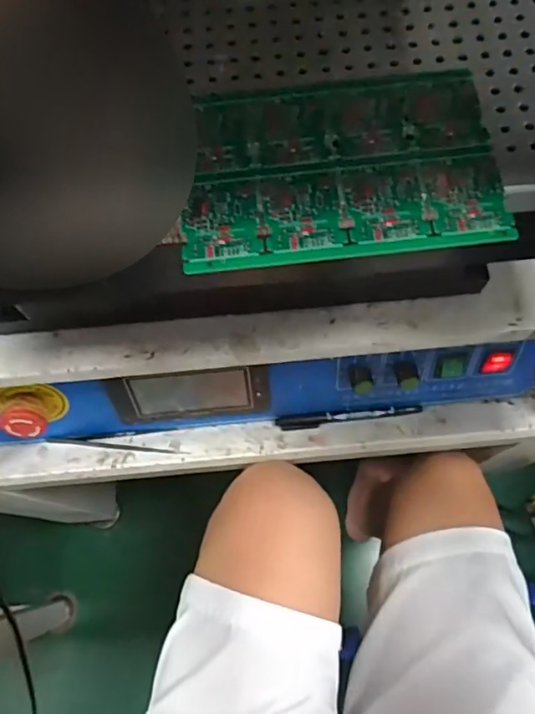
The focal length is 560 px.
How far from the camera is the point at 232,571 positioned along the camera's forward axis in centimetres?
49.3

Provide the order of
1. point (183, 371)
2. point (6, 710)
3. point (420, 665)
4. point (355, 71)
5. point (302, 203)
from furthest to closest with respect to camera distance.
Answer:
point (6, 710) > point (420, 665) > point (183, 371) > point (355, 71) > point (302, 203)

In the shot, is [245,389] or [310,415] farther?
[310,415]

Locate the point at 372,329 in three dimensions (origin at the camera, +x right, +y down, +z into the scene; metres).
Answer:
(0.077, -0.020, 0.410)

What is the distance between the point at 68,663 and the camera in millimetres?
963

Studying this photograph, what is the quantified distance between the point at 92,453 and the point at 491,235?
1.393 ft

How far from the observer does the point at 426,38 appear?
25.2 cm

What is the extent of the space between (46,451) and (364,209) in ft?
1.394

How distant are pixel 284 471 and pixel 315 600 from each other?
113 millimetres

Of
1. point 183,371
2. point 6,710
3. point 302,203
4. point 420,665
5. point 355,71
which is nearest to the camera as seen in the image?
point 302,203

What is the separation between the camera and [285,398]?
0.516 metres

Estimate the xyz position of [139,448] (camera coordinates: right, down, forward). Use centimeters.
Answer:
(-12.2, 8.7, 53.2)

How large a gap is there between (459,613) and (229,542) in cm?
21.1

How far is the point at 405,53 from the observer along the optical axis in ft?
0.818

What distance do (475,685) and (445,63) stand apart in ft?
1.514

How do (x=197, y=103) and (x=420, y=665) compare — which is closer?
(x=197, y=103)

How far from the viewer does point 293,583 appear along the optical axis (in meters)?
0.488

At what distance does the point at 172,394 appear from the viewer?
48.8cm

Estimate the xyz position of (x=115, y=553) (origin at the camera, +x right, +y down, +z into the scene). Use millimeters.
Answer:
(-278, 359, 1027)

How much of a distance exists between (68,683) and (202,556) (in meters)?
0.648

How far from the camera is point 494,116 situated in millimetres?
237

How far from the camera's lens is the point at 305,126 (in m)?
0.236

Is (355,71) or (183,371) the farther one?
(183,371)
